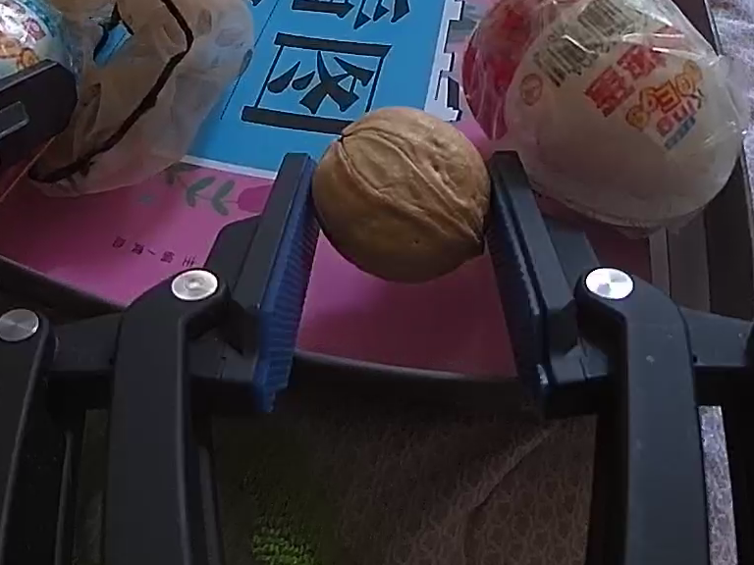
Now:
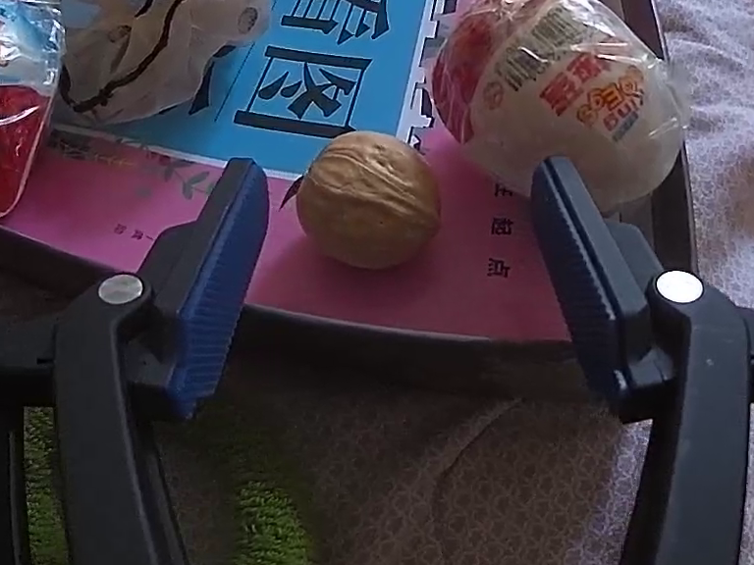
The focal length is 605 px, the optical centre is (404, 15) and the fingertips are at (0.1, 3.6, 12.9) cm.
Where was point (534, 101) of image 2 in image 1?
[578, 98]
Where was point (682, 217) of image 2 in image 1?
[745, 224]
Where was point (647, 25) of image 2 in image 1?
[694, 5]
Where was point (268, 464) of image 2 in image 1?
[287, 505]
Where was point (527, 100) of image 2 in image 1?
[570, 96]
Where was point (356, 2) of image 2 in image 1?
out of view
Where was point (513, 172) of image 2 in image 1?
[551, 175]
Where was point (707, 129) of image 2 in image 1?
out of view
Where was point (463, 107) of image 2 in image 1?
[497, 100]
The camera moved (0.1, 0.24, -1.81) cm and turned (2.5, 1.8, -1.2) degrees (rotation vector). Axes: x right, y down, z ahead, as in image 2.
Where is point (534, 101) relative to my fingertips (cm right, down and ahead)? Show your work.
Match in image 1: (578, 98)
Lens distortion: small
Corrected for the turn = (578, 98) rotated by (-2.5, -1.8, 1.2) degrees = (557, 128)
Disparity in y = 128 - 101 = 27 px
Pixels from centre = 128 - 15 = 113 px
Depth = (focal length * move down - pixels from centre * move ahead) / disparity = (605 * 0.24 - 113 * (-1.81)) / 27 = (145.2 - (-204.53)) / 27 = 349.73 / 27 = 13.0 cm
Right of the camera = (x - centre x) * depth / focal length = (534 - 404) * 13.0 / 605 = 2.8 cm
Down from the camera = (y - centre y) * depth / focal length = (101 - 15) * 13.0 / 605 = 1.8 cm
From the fingertips = (right, down, depth) - fingertips = (2.8, 1.8, 13.0) - (0.1, 3.6, 12.9) = (2.7, -1.8, 0.1) cm
Would closing now pinch that exact spot? maybe
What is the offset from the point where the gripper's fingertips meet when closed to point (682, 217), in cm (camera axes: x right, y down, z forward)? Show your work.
Match in image 1: (745, 224)
Lens distortion: too large to triangulate
Depth: about 12.2 cm
Right of the camera: about 6.4 cm
Down from the camera: about 4.6 cm
From the fingertips = (right, down, depth) - fingertips = (6.4, 4.6, 12.2) - (0.1, 3.6, 12.9) = (6.3, 1.0, -0.7) cm
Would closing now pinch that exact spot? no
